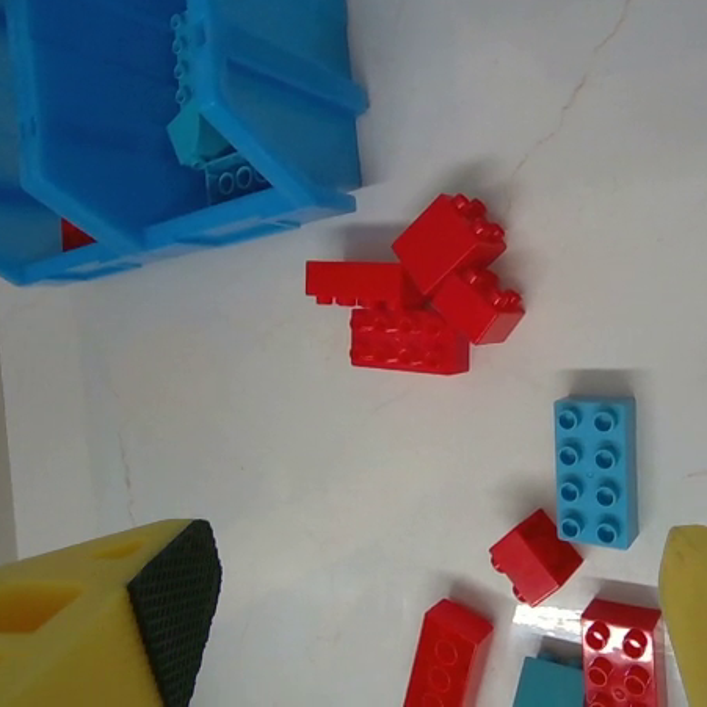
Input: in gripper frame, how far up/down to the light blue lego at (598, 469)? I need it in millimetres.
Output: It's 101 mm down in the gripper's frame.
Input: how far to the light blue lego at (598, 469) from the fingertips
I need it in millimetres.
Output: I'd put it at 188 mm.
